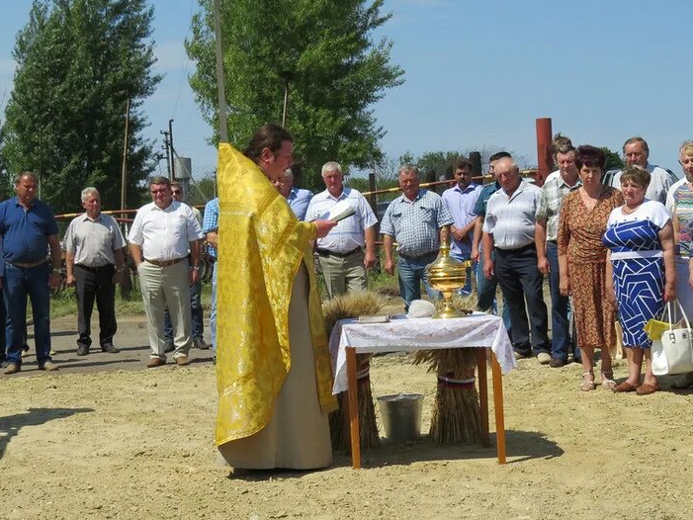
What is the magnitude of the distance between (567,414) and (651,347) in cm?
90

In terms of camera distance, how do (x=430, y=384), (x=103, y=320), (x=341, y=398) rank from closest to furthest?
(x=341, y=398), (x=430, y=384), (x=103, y=320)

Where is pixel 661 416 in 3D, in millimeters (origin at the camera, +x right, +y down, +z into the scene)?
(2200, 1094, 8468)

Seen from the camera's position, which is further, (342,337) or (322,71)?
(322,71)

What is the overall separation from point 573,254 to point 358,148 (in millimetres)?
24911

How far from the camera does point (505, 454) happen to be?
24.1 ft

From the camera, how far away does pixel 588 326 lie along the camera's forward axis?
31.9ft

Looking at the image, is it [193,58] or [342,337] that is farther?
[193,58]

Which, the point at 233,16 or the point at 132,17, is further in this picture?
the point at 132,17

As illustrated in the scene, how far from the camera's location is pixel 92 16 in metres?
41.9

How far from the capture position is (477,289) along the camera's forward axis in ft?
40.0

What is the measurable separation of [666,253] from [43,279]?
6.64 metres

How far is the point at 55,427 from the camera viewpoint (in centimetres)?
931

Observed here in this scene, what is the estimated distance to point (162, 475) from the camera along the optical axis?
24.7ft

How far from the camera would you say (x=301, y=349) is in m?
7.26

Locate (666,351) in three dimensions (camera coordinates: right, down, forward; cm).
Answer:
(235, 67, 890)

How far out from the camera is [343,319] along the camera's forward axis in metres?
7.54

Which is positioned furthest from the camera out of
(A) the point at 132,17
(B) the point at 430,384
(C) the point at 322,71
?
(A) the point at 132,17

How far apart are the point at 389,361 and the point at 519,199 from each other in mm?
2228

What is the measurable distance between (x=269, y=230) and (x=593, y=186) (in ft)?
11.5

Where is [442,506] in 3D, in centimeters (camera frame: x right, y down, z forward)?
(49, 127, 630)

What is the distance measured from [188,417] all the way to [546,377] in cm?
309

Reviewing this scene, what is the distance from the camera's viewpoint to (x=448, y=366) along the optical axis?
25.3 ft
